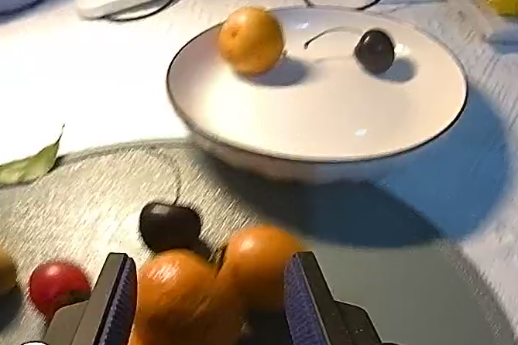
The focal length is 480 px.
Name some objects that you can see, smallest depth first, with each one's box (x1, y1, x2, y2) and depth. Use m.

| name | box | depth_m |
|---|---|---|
| orange fruit | [221, 225, 305, 310] | 0.172 |
| red cherry tomato | [28, 260, 91, 319] | 0.180 |
| dark cherry | [139, 202, 201, 253] | 0.202 |
| white plate | [166, 7, 467, 183] | 0.274 |
| dark cherry | [355, 29, 395, 75] | 0.291 |
| orange fruit | [218, 7, 285, 76] | 0.294 |

